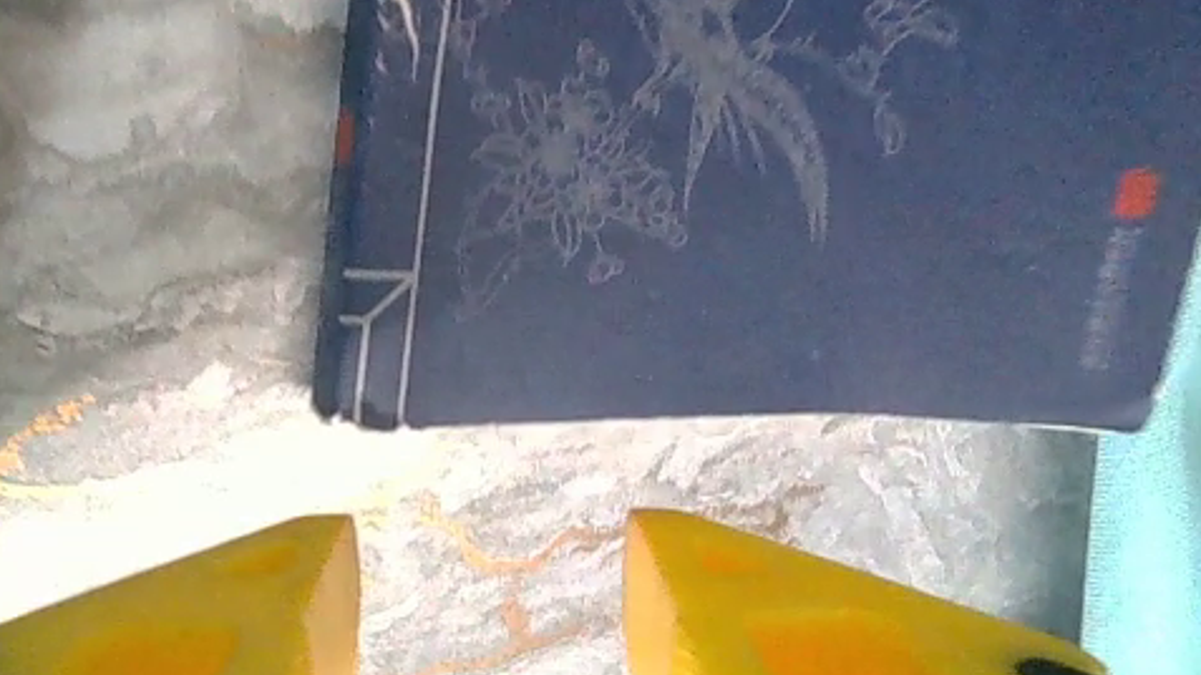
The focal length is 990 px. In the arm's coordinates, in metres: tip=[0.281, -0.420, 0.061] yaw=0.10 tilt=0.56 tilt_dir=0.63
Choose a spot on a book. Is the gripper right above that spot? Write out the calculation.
Book: at (764, 18)
Spot straight below the gripper: (352, 431)
Error right in the image ≈ 0.055 m
Error up in the image ≈ 0.051 m
Image right, in the arm's axes = (cos(yaw), sin(yaw)) = (cos(0.10), sin(0.10)) = (0.995, 0.100)
Image up, in the arm's axes = (-sin(yaw), cos(yaw)) = (-0.100, 0.995)
Move = error right × image right + error up × image up = 0.055 × (0.995, 0.100) + 0.051 × (-0.100, 0.995) = (0.050, 0.056) m
Target = tip + move = (0.281, -0.420) + (0.050, 0.056) = (0.331, -0.364) m
Length of the move = √(0.050² + 0.056²) = 0.075 m
Lined up (within 0.02 m)? 0.075 ≥ 0.02, so no
